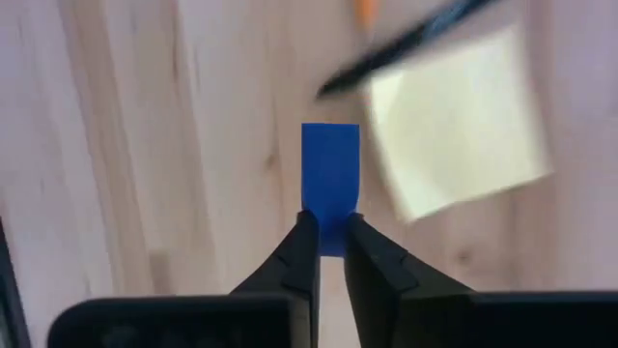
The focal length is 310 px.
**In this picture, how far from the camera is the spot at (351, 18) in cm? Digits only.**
16.9

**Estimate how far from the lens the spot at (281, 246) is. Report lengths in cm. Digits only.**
7.8

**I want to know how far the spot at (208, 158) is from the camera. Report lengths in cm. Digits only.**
18.5

